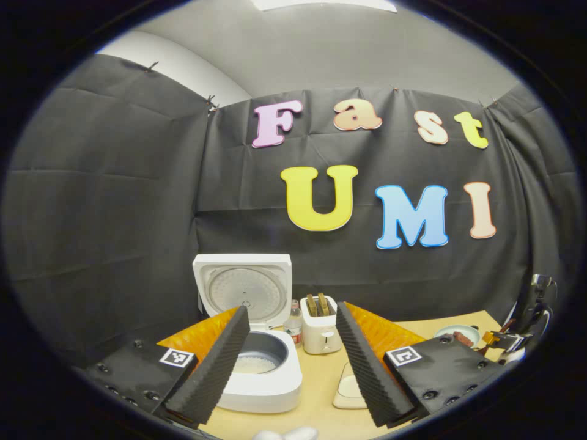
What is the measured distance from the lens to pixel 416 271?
0.786 m

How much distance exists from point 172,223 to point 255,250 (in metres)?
0.492

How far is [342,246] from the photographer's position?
898mm

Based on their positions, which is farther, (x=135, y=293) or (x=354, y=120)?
(x=354, y=120)

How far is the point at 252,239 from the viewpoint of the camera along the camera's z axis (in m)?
1.006

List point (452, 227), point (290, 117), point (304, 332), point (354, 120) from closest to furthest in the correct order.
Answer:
point (304, 332)
point (452, 227)
point (354, 120)
point (290, 117)

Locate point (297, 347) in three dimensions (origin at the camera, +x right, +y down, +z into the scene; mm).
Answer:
(17, 559, 604)

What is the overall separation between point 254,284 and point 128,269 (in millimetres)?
662

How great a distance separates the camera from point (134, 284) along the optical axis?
2.087 ft

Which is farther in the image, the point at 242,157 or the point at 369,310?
the point at 242,157

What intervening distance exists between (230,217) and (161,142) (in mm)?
657

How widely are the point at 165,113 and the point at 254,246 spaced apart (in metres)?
1.071

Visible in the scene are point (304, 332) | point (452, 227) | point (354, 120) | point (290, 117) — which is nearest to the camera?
point (304, 332)

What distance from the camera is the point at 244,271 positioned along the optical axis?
0.484m

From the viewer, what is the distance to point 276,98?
1.070 meters

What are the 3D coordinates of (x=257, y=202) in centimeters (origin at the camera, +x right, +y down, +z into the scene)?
(-18.9, -10.5, 101.4)

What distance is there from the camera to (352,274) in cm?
87.8

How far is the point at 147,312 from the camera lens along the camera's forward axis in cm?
65.5

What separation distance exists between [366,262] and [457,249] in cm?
50.8

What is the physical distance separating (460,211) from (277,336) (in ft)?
3.385

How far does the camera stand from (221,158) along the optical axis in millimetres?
1100

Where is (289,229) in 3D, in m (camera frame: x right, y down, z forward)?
(-0.020, 0.053, 0.963)

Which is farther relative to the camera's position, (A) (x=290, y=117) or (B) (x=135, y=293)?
(A) (x=290, y=117)
